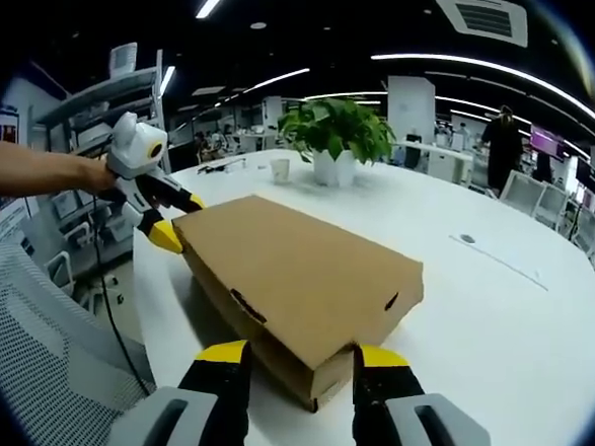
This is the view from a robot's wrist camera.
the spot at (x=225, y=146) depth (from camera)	537.5 centimetres
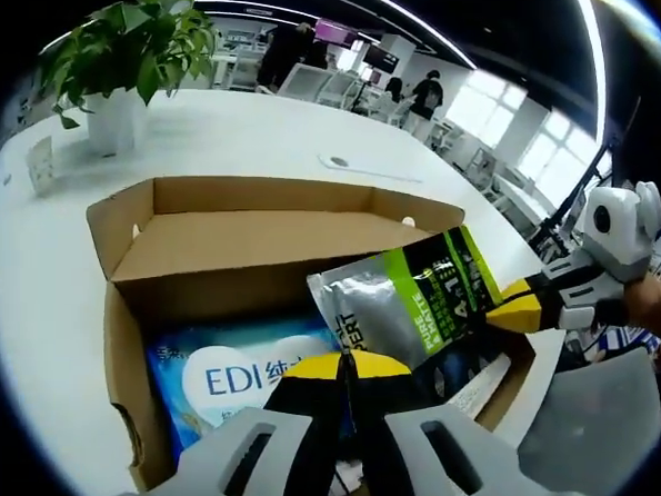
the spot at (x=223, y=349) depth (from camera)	13.6 centimetres
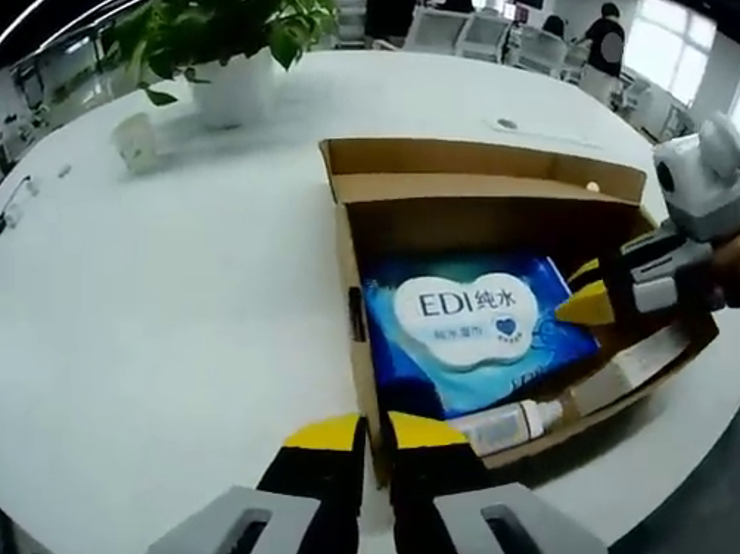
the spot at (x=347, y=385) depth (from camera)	20.5 centimetres
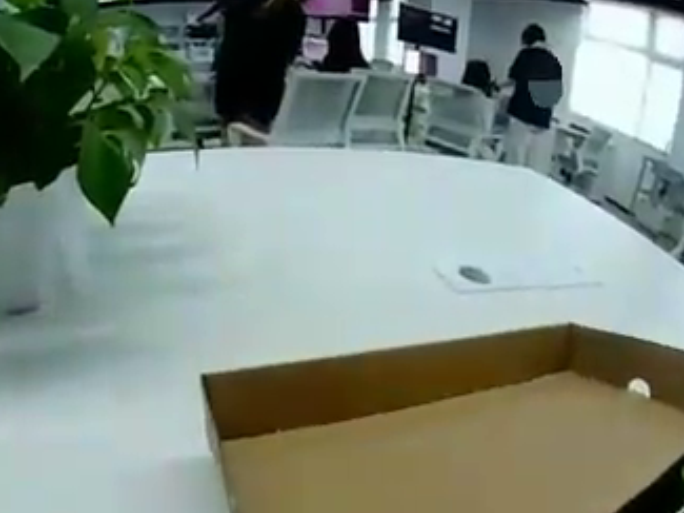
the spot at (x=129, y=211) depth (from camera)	56.7 centimetres
